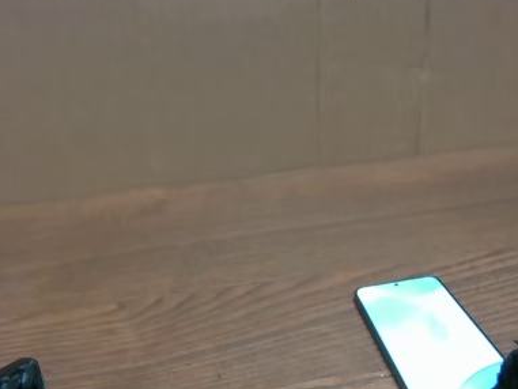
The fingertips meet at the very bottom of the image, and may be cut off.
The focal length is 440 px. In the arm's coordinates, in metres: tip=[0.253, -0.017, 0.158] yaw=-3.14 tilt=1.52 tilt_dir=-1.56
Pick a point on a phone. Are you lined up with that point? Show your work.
Phone: at (442, 355)
Spot straight below the gripper: below the image
Gap right in the image ~ 0.116 m
Gap up in the image ~ 0.155 m
Image right, in the arm's axes = (cos(yaw), sin(yaw)) = (cos(-3.14), sin(-3.14)) = (-1.000, -0.002)
Image up, in the arm's axes = (-sin(yaw), cos(yaw)) = (0.002, -1.000)
Move = gap right * image right + gap up * image up = 0.116 * (-1.000, -0.002) + 0.155 * (0.002, -1.000) = (-0.116, -0.155) m
New position = tip + move = (0.253, -0.017) + (-0.116, -0.155) = (0.137, -0.172) m
Length of the move = sqrt((-0.116)**2 + (-0.155)**2) = 0.194 m
Lined up (within 0.02 m)? 0.194 >= 0.02, so no
